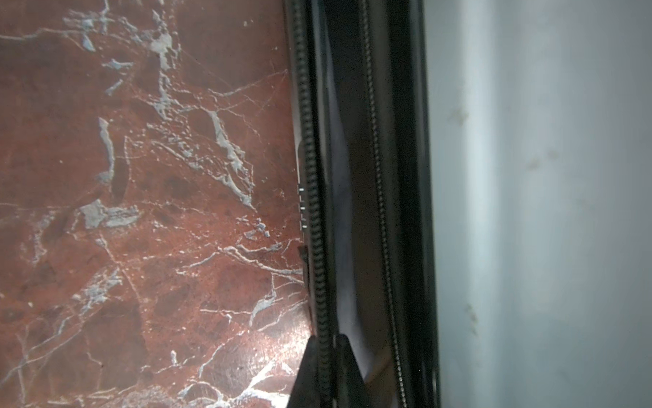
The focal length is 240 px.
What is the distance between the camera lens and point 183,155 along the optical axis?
0.167m

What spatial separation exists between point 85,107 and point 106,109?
0.037ft

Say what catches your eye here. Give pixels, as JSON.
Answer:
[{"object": "zipper track", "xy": [311, 201]}]

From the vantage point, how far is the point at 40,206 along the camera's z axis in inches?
5.89

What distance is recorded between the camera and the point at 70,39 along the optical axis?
5.90 inches

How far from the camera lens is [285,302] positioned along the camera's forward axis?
187 mm

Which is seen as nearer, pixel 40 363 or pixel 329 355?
pixel 329 355

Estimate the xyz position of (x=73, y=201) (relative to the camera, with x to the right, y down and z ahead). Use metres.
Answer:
(-0.158, -0.001, 0.153)

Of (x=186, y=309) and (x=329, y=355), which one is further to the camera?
(x=186, y=309)

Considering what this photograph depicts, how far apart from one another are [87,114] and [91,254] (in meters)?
0.083

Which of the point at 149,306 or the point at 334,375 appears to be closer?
the point at 334,375

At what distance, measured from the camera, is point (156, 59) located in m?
0.161

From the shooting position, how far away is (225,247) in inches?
6.90

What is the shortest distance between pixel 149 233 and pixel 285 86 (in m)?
0.134

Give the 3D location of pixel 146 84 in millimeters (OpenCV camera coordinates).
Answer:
(-117, -73, 160)

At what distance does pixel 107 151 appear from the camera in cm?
15.7

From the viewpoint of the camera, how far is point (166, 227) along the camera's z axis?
166mm

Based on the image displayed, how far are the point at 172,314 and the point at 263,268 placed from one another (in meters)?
0.067
